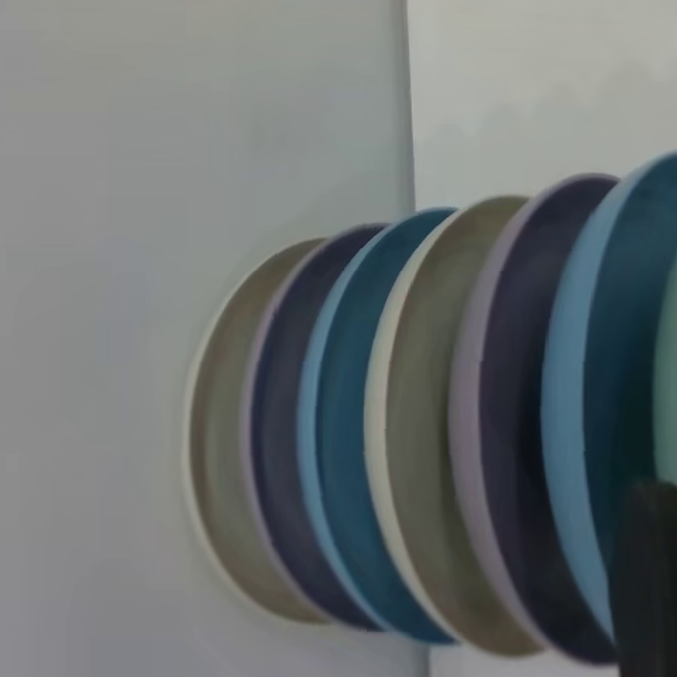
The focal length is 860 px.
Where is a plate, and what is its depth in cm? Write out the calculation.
Position in the image: (600, 346)
Edge pixels: (567, 561), (650, 164)
Size in pixels = sqrt((650 - 567)^2 + (561 - 164)^2) = 406 px
Actual size ≈ 13.5 cm
Distance from the camera = focal length * actual size / size in pixels = 860 * 13.5 / 406 = 28.6 cm
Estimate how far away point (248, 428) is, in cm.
34.7
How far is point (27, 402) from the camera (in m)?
0.33
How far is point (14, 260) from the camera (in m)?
0.33
